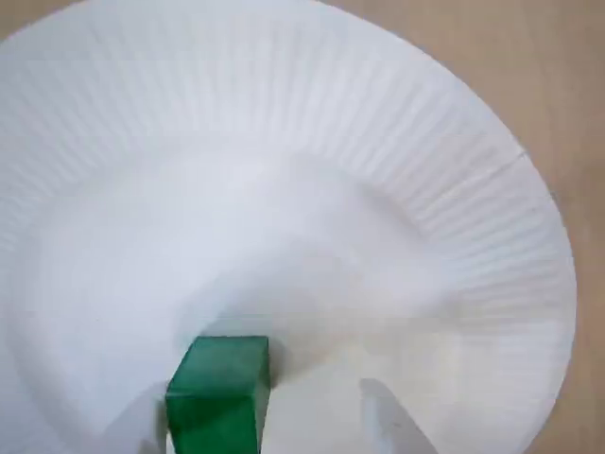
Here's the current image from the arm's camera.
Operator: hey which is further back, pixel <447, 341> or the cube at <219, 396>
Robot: pixel <447, 341>
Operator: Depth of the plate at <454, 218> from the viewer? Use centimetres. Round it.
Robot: approximately 8 cm
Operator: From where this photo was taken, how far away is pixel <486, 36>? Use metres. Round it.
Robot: approximately 0.07 m
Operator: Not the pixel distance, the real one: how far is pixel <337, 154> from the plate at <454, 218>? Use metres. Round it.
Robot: approximately 0.03 m
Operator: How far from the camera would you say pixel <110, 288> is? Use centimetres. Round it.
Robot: approximately 9 cm
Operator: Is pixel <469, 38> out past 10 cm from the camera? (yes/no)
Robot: no
